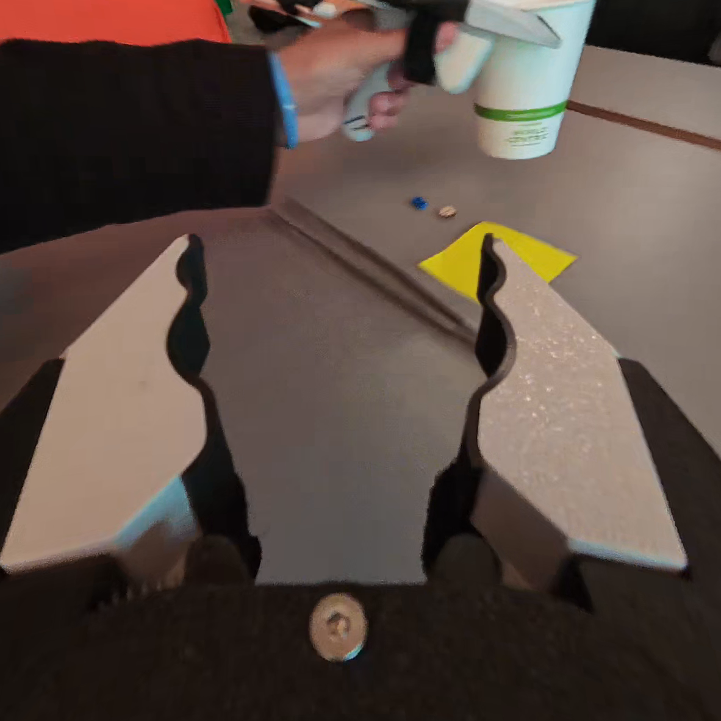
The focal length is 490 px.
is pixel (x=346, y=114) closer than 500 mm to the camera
yes
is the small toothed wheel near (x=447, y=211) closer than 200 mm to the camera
no
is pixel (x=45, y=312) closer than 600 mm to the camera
yes
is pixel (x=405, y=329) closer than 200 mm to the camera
no
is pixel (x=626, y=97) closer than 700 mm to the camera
yes
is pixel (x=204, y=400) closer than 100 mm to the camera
yes
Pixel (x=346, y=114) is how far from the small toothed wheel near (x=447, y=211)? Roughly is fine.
Approximately 114 mm.
